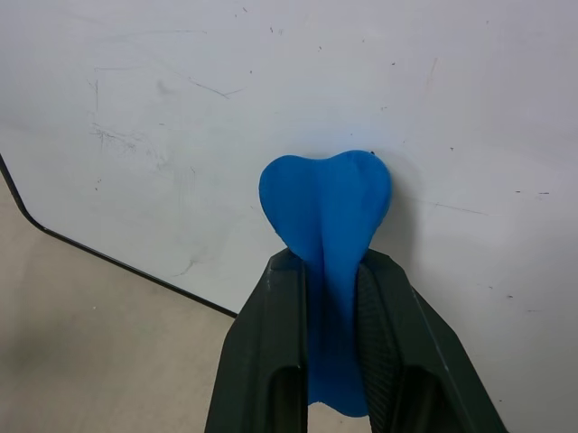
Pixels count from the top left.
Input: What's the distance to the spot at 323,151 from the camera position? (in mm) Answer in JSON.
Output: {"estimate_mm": 104}
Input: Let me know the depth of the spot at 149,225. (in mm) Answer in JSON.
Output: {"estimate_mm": 150}
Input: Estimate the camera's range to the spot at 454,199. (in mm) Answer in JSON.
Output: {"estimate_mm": 95}
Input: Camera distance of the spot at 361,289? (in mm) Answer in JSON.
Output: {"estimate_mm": 80}
